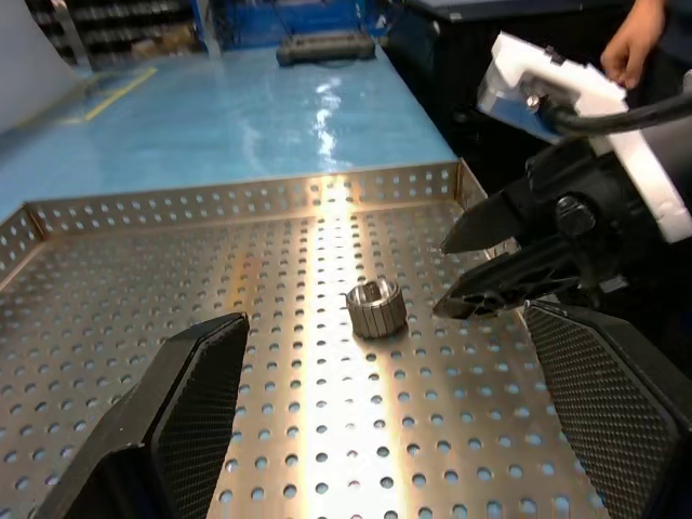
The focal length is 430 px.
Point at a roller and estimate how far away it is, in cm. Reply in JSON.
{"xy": [377, 308], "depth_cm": 24.5}
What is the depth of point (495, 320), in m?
0.254
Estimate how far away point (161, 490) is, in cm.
6.2
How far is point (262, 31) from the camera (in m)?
1.071
